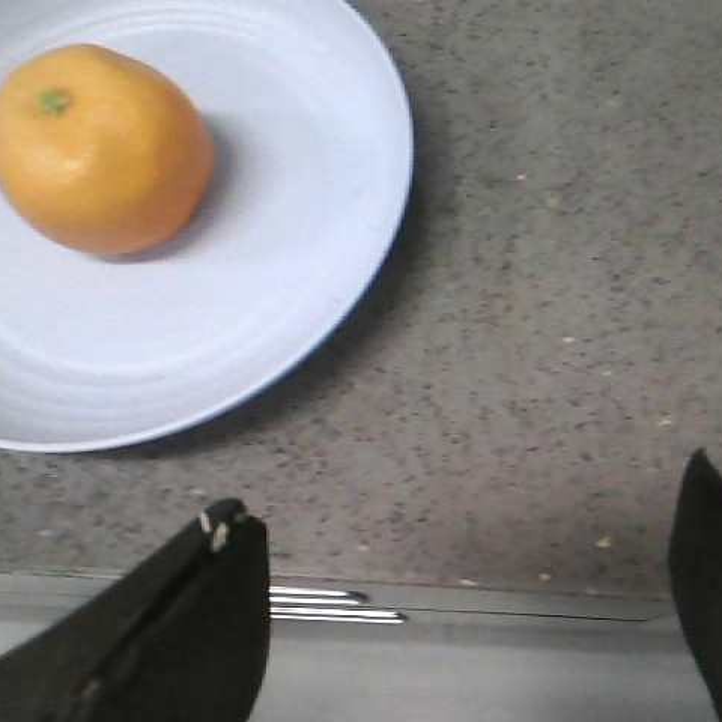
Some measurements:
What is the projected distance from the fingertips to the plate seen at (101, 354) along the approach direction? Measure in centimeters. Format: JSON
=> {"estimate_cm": 16.2}
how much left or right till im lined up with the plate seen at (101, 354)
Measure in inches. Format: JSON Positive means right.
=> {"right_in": -5.3}
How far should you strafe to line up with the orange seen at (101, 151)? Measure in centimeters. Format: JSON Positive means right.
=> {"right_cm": -11.9}
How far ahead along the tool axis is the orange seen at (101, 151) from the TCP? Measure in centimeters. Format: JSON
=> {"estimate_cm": 15.5}
